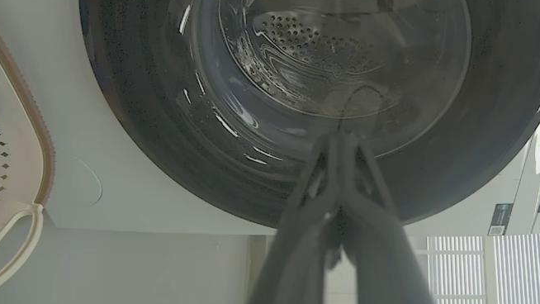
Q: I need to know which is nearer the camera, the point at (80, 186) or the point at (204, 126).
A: Closer: the point at (204, 126)
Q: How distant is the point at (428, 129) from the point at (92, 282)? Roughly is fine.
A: 28 in or so.
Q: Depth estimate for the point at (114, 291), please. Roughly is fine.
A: I'd estimate 37 in.
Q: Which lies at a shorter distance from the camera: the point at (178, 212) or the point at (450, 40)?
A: That's the point at (450, 40).
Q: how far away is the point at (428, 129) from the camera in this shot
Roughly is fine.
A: 18 in.
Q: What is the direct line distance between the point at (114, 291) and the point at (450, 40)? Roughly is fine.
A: Approximately 33 in.
